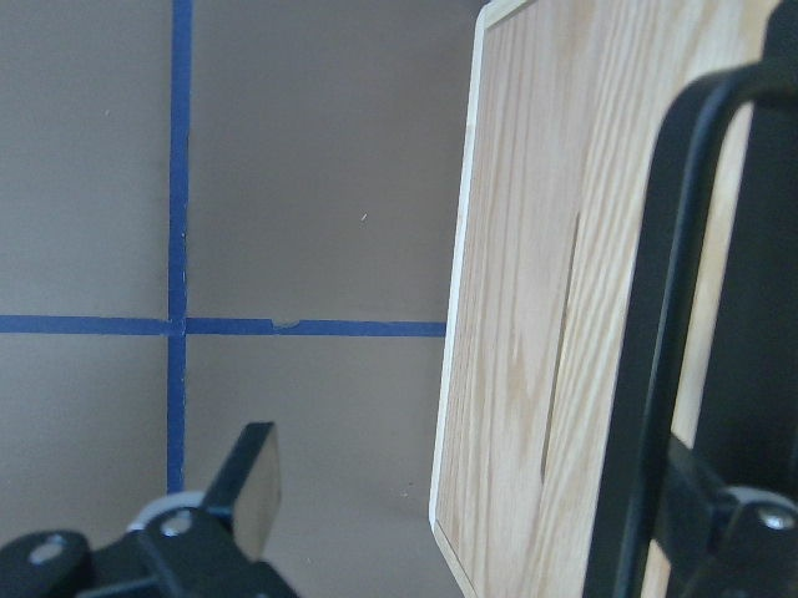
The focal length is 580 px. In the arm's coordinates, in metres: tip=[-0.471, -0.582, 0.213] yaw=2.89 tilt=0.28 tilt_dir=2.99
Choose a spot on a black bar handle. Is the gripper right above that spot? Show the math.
Black bar handle: pixel (652, 350)
Where the gripper would land: (342, 301)
Gap right in the picture: about 0.027 m
Gap up in the picture: about 0.034 m, after correcting for the viewing angle (in raw pixels, the point is below the landing spot)
Picture right, in the arm's axes = (cos(yaw), sin(yaw)) = (cos(2.89), sin(2.89)) = (-0.969, 0.249)
Picture up, in the arm's axes = (-sin(yaw), cos(yaw)) = (-0.249, -0.969)
Move = gap right * picture right + gap up * picture up = 0.027 * (-0.969, 0.249) + 0.034 * (-0.249, -0.969) = (-0.035, -0.026) m
New position = tip + move = (-0.471, -0.582) + (-0.035, -0.026) = (-0.506, -0.608) m
Length of the move = sqrt((-0.035)^2 + (-0.026)^2) = 0.044 m
Lined up (within 0.02 m)? 0.044 >= 0.02, so no
